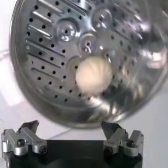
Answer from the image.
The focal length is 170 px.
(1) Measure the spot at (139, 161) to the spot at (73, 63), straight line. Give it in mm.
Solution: 242 millimeters
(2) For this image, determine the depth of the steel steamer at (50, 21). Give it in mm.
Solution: 307 millimeters
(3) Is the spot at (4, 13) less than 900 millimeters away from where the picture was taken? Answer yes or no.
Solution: Yes
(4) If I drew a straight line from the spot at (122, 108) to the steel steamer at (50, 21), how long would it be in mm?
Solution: 224 millimeters
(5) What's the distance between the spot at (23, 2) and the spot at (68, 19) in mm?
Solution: 89 millimeters
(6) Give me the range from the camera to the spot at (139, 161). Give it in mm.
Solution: 149 millimeters
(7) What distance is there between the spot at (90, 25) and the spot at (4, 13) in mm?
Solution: 222 millimeters
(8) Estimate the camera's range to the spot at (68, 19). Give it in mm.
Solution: 322 millimeters
